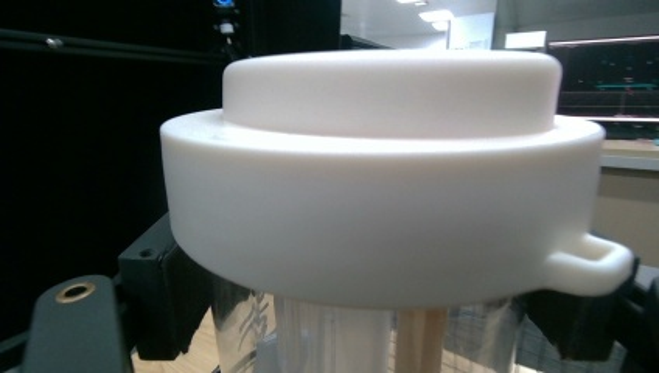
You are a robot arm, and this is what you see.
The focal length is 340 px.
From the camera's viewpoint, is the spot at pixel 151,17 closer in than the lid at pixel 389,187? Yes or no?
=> no
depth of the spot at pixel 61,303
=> 6.1 cm
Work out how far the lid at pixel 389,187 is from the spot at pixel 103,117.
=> 108.1 cm
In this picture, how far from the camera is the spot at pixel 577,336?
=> 6.8 cm
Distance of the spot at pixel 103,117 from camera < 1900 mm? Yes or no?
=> yes
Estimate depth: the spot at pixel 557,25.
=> 161.9 cm
